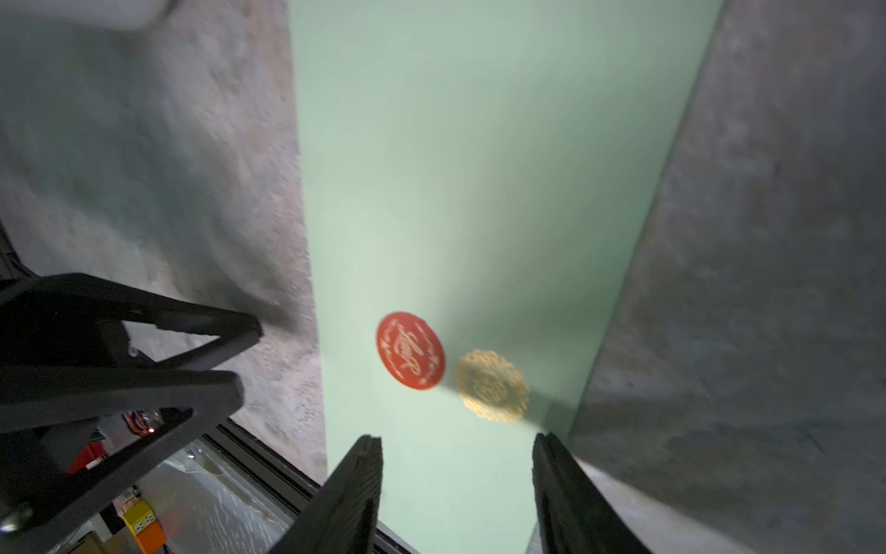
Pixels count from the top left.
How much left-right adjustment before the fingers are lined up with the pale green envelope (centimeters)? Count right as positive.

+0.9

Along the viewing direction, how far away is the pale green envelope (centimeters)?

7.9

